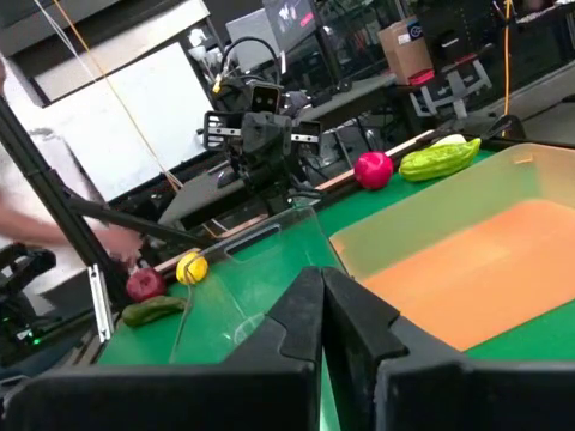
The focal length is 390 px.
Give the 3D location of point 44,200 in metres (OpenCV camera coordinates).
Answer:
(-0.435, -0.027, 0.691)

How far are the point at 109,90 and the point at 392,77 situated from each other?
273.3 centimetres

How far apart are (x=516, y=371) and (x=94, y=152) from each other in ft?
11.69

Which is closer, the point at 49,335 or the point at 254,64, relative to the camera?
the point at 49,335

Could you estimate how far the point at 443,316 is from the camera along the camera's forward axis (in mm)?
287

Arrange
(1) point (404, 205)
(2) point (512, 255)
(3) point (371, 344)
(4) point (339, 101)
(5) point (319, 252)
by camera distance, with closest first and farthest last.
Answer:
(3) point (371, 344) < (2) point (512, 255) < (1) point (404, 205) < (5) point (319, 252) < (4) point (339, 101)

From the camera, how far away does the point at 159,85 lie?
3.18 metres

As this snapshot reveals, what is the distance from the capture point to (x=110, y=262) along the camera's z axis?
75.5 centimetres

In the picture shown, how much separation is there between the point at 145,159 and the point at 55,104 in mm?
787

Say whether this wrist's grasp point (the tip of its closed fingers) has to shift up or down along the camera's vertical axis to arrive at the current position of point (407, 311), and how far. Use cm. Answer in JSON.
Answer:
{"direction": "down", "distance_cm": 5.1}

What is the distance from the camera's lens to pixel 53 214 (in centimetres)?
70.4

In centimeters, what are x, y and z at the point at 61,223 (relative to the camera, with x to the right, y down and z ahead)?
(-41.4, 1.4, 70.8)

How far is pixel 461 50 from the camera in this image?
7.444ft

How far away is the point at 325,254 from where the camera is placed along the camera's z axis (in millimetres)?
576

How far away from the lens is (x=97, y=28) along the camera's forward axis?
3060 mm

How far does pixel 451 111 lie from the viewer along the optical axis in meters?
3.47

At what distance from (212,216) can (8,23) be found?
2983 mm

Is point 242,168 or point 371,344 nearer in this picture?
point 371,344

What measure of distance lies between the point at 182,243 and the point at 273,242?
7.25 inches

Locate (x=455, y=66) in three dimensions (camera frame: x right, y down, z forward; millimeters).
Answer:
(1006, -892, 2305)

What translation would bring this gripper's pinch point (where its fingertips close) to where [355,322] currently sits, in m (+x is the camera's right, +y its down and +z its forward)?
(0.002, 0.001, -0.037)

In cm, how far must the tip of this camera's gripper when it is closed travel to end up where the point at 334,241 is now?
34.4

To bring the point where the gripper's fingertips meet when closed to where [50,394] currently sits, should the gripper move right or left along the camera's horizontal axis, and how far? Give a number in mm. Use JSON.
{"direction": "left", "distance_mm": 32}

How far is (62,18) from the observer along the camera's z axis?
2978 millimetres

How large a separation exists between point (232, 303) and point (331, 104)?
73.2cm

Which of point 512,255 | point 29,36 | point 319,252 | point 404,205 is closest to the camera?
point 512,255

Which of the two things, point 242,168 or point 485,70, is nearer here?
point 242,168
